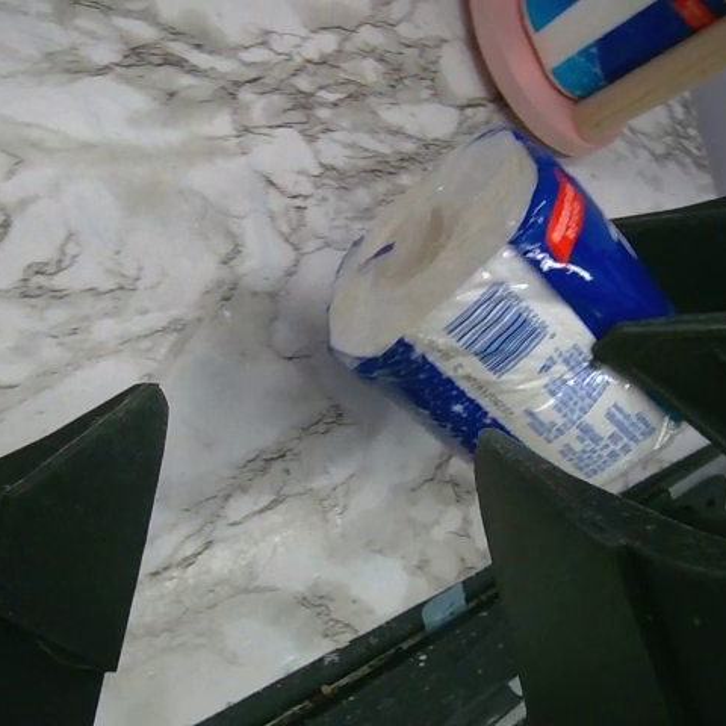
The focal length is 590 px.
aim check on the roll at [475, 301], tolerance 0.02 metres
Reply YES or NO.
NO

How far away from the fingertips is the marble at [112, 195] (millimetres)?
about 182 millimetres

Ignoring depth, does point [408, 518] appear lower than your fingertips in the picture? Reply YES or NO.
YES

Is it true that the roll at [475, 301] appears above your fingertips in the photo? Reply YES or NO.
YES

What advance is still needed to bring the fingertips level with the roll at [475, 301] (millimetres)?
about 52 millimetres

